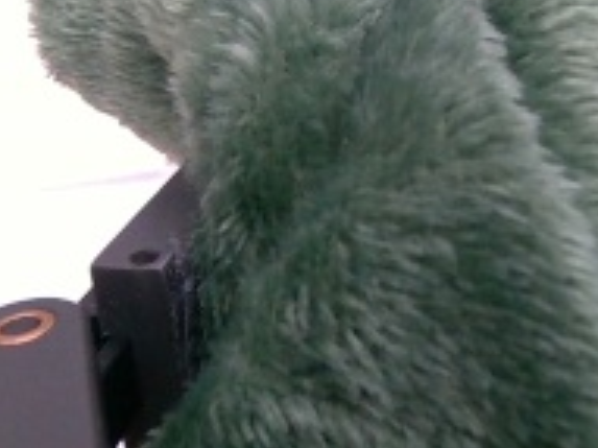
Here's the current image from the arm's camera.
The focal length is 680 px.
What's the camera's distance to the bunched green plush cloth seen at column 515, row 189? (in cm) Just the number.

6.0

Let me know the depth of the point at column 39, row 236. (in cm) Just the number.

28.7

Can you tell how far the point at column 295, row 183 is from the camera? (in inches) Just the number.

2.9

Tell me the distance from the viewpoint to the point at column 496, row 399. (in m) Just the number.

0.060

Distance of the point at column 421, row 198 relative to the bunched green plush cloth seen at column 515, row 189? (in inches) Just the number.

0.4

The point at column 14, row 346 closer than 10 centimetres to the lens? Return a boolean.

true

